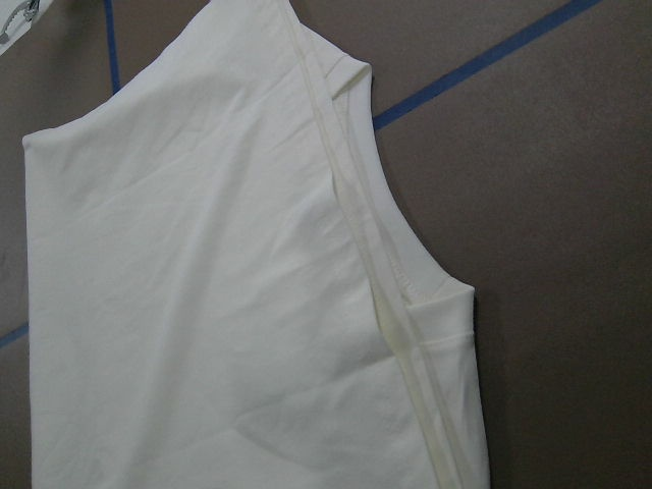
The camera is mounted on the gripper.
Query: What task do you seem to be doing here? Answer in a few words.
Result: Probably folding or flattening a white garment
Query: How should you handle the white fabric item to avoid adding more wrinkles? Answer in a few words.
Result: Grip an edge lightly and smooth gently
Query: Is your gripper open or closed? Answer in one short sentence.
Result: I can't tell, because the gripper's jaws aren't clearly visible in this view.
Query: Work out how far the spot at (408, 289) is from the camera's viewpoint.
Result: Roughly 25.6 centimeters.
Query: Using depth, how far is the spot at (408, 289) from pixel (78, 219)?
Result: Roughly 31.6 centimeters.
